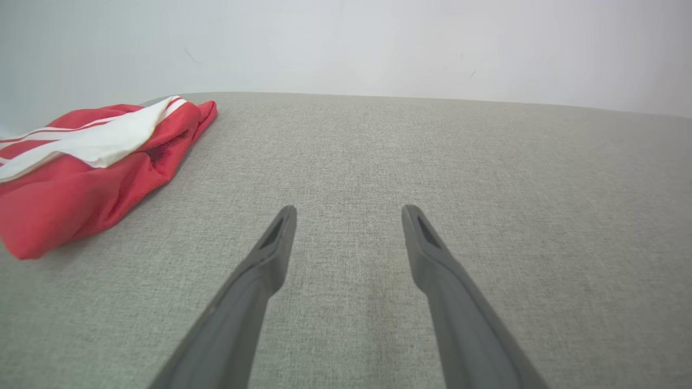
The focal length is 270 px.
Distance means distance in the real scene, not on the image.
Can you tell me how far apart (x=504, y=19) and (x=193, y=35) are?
616mm

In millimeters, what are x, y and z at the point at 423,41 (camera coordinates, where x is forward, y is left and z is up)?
(511, -154, 329)

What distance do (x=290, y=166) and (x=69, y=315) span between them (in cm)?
17.8

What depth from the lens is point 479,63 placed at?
1.746 ft

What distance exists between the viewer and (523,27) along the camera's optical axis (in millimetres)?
489

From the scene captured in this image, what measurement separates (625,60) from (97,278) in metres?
0.907

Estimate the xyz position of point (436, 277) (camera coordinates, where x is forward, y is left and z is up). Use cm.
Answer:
(7.6, -2.7, -2.1)

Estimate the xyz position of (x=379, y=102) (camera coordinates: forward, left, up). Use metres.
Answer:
(0.359, -0.046, 0.144)

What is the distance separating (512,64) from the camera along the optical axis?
20.89 inches

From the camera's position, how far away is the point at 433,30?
1.637ft

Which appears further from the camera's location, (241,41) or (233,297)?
(241,41)

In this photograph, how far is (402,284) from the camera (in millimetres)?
159

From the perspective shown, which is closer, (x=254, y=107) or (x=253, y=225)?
(x=253, y=225)

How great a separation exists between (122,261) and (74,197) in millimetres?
50

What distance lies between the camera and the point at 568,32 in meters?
0.489

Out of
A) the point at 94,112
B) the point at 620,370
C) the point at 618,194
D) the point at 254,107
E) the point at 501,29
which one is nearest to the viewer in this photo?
the point at 620,370

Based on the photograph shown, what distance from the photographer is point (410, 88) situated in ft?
1.861

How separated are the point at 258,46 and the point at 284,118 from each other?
12.64 inches

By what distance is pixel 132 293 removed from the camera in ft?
0.501

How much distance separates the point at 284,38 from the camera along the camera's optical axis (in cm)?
51.4

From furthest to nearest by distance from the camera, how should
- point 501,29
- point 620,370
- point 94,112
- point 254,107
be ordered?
1. point 501,29
2. point 254,107
3. point 94,112
4. point 620,370

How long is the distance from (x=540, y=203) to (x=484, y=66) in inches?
18.09

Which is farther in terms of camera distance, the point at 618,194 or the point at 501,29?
the point at 501,29
